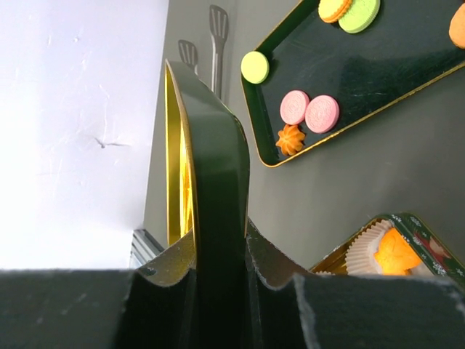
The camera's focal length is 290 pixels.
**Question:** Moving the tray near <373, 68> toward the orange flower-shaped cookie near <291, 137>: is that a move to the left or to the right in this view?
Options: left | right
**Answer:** left

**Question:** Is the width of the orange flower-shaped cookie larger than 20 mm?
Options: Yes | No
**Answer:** Yes

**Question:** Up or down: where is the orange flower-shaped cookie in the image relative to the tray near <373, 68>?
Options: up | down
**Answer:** down

